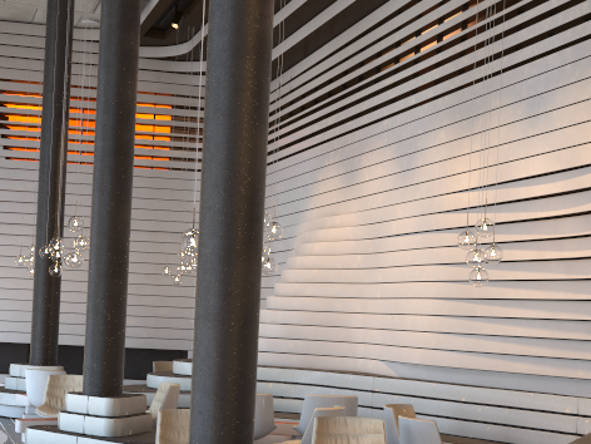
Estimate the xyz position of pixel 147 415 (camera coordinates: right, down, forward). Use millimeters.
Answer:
(-1426, 1861, 10571)

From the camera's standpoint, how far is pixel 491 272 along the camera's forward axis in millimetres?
10817

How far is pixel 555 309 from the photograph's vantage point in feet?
33.2

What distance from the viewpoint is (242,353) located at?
6.22 meters

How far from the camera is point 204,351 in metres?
6.23

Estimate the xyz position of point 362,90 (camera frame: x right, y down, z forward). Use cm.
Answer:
(84, -163, 1398)

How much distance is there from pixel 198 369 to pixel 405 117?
22.8ft

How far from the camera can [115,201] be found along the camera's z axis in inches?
413

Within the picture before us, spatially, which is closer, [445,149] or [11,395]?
[445,149]

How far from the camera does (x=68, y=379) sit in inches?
495

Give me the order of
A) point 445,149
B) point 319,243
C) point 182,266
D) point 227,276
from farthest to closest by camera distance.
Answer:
point 182,266
point 319,243
point 445,149
point 227,276

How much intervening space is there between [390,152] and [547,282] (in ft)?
11.1

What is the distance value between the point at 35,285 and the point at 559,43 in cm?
871

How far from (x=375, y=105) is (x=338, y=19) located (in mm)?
1590

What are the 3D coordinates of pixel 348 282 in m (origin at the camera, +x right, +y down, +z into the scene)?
(0.65, 0.75, 13.53)

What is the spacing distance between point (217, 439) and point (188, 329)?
1338 cm

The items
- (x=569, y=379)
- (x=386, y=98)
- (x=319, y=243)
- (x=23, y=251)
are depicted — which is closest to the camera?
(x=569, y=379)

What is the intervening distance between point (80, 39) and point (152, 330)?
16.2ft

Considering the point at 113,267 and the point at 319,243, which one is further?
the point at 319,243

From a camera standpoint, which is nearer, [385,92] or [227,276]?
[227,276]

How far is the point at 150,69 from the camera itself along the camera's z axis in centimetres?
1898

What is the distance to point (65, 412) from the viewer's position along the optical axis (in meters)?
10.5

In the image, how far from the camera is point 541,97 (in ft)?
32.1
